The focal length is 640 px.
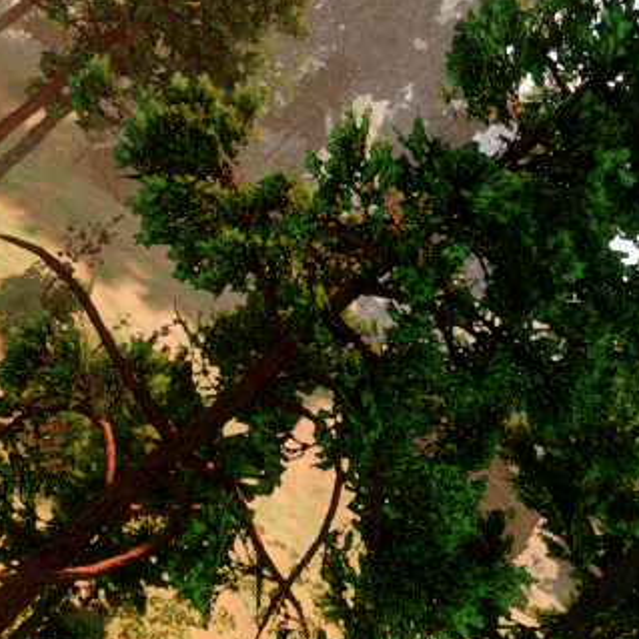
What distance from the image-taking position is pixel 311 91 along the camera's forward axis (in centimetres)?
7513

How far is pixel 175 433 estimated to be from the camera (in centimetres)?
944

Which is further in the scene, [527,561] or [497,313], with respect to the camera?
[527,561]

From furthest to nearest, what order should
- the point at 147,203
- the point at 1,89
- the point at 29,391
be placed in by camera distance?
the point at 1,89 → the point at 29,391 → the point at 147,203

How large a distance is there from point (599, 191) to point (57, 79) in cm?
2914

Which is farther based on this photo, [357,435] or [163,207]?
[163,207]

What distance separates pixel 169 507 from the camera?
10.9 meters

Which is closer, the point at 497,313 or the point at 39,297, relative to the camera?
the point at 497,313

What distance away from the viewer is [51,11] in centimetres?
2579

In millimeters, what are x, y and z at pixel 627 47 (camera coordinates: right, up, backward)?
(3680, 3251, -6856)

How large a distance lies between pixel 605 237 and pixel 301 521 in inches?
1476

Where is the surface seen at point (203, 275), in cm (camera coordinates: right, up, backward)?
(-137, 59, -832)

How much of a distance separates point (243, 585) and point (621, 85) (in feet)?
101

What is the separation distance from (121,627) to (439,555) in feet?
74.5

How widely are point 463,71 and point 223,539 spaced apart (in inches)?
206

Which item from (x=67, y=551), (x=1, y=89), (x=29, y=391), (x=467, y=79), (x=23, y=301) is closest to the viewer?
(x=467, y=79)

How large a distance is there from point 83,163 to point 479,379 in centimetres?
6342

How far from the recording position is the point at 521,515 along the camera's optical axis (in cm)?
6336

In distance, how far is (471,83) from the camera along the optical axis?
7112mm

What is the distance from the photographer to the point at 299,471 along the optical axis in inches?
1822

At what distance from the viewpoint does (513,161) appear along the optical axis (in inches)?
339

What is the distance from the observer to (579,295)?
764cm

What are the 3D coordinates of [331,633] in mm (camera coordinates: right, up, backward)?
(983, -15502, -34454)
